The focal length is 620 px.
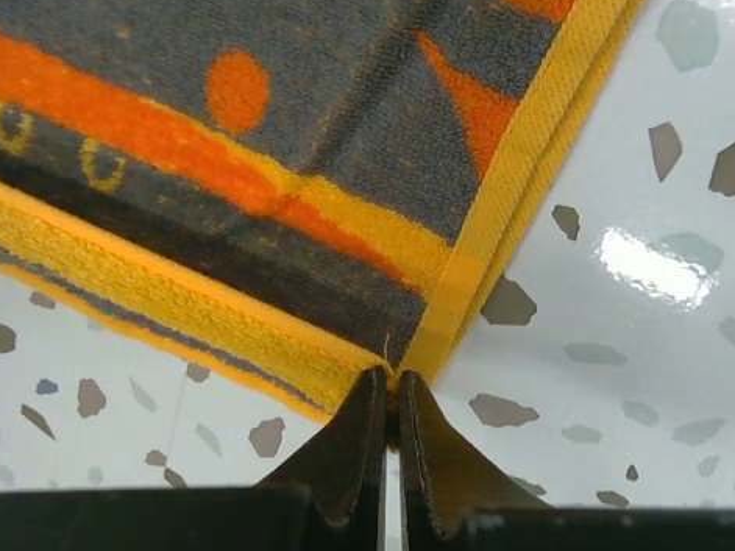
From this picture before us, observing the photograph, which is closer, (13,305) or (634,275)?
(634,275)

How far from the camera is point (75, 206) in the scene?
18.6 cm

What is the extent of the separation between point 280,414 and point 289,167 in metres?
0.090

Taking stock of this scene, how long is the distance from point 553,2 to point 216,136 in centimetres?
9.0

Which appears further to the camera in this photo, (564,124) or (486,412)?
(486,412)

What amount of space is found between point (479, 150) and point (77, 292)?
0.136 metres

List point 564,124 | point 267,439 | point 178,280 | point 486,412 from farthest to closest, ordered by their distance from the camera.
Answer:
point 267,439
point 486,412
point 178,280
point 564,124

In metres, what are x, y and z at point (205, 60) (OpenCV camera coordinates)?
(-0.041, -0.054, 0.160)

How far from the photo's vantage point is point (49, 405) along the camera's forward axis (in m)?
0.243

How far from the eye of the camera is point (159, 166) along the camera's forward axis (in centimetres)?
17.5

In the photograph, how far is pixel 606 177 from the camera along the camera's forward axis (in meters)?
0.151

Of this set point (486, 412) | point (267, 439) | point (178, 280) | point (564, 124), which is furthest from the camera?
point (267, 439)

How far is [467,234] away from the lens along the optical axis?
0.161m

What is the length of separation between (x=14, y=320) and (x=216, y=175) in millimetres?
113

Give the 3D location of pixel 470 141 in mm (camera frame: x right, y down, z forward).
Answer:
(25, -33, 152)

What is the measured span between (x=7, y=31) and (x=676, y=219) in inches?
7.13

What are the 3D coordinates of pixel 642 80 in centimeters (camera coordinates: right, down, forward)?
(6.3, -4.5, 14.0)

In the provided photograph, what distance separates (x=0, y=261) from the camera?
205mm

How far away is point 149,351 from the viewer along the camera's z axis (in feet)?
0.710

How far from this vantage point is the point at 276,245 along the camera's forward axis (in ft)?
0.577

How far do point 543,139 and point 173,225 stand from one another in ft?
0.344

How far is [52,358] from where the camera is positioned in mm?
231
